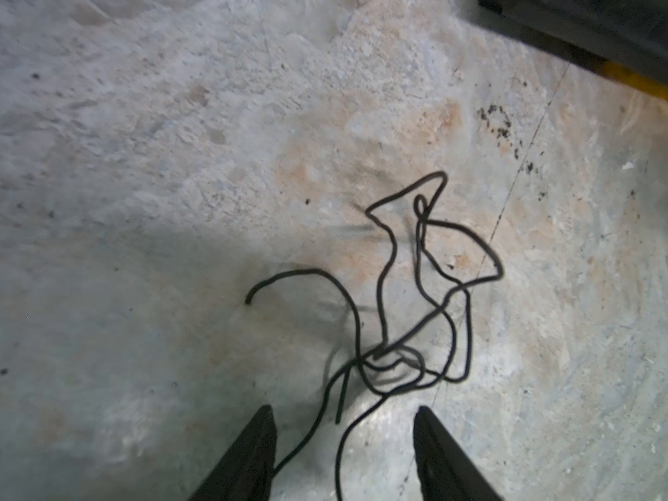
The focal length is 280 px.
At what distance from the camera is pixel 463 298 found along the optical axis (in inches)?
5.04

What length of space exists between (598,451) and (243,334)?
0.683 ft

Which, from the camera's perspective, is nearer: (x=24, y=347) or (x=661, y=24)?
(x=24, y=347)

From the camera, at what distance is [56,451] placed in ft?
0.27

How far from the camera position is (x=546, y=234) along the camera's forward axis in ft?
0.48

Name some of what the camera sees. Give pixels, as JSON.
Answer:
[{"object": "thin black cable", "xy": [382, 362]}]

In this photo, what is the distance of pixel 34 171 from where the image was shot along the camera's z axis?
84 mm

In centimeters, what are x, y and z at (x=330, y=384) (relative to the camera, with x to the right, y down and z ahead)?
(-0.1, 4.8, 10.7)

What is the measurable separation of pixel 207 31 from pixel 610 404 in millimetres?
264

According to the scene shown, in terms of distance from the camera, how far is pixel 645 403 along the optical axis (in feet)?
0.55

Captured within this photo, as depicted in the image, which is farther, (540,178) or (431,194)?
(540,178)

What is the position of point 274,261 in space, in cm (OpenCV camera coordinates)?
(-2.1, 0.4, 10.3)

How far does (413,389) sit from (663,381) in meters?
0.19

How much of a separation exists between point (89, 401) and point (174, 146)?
7.7 centimetres

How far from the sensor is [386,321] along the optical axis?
115mm

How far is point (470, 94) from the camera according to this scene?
133 millimetres

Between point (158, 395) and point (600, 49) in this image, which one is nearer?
point (158, 395)

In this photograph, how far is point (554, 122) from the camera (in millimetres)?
150
